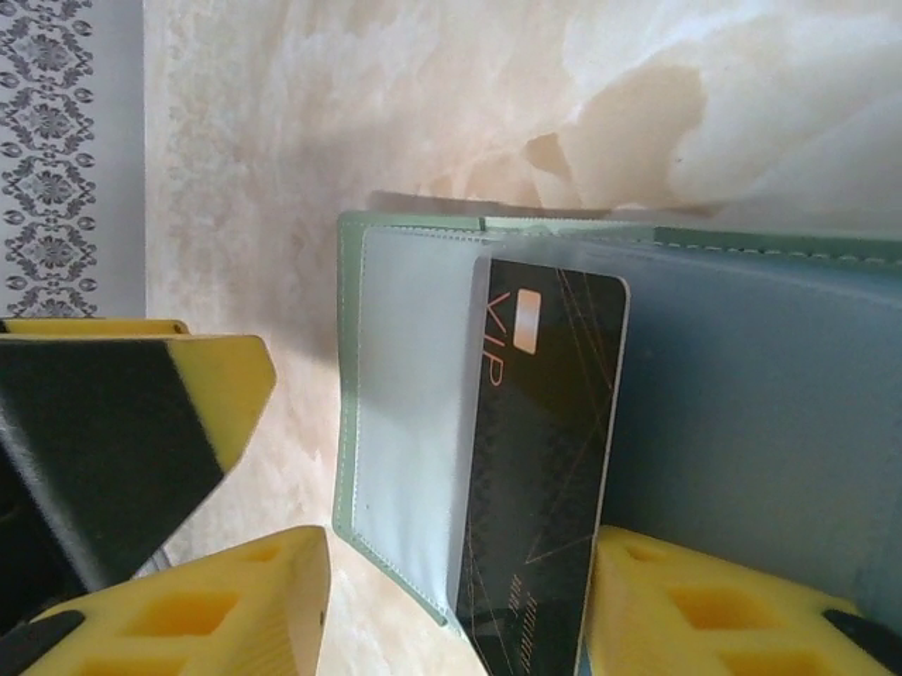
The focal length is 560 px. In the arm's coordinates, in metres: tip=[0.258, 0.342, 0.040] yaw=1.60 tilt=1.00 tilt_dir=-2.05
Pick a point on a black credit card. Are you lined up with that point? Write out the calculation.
Black credit card: at (543, 466)
Going straight down, the gripper lands at: (495, 540)
Error right in the image ≈ 0.011 m
Error up in the image ≈ 0.016 m
Image right, in the arm's axes = (cos(yaw), sin(yaw)) = (cos(1.60), sin(1.60)) = (-0.029, 1.000)
Image up, in the arm's axes = (-sin(yaw), cos(yaw)) = (-1.000, -0.029)
Move = error right × image right + error up × image up = 0.011 × (-0.029, 1.000) + 0.016 × (-1.000, -0.029) = (-0.016, 0.011) m
Goal = tip + move = (0.258, 0.342) + (-0.016, 0.011) = (0.242, 0.353) m
Distance to move = √((-0.016)² + 0.011²) = 0.019 m
Lined up (within 0.02 m)? 0.019 < 0.02, so yes
